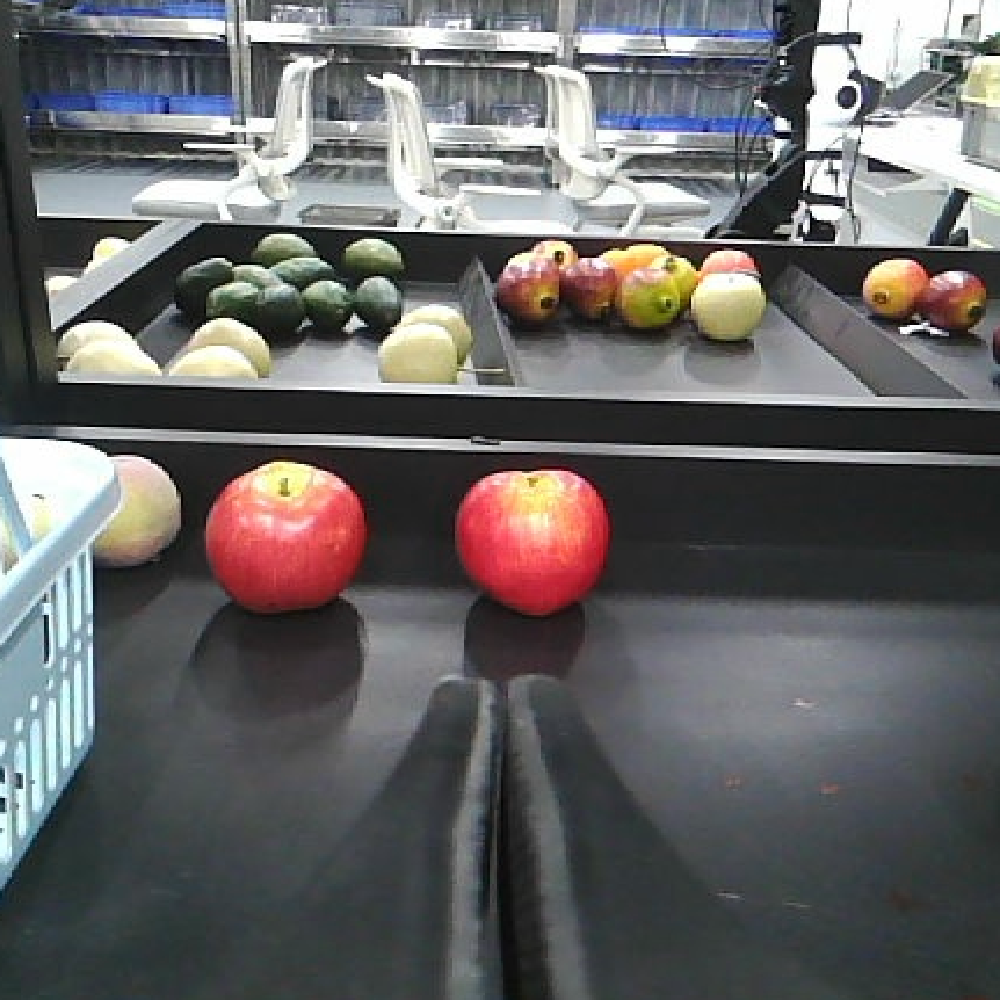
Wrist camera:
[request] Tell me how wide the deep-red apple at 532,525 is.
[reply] 9.5 cm
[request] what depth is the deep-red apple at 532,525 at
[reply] 69.8 cm
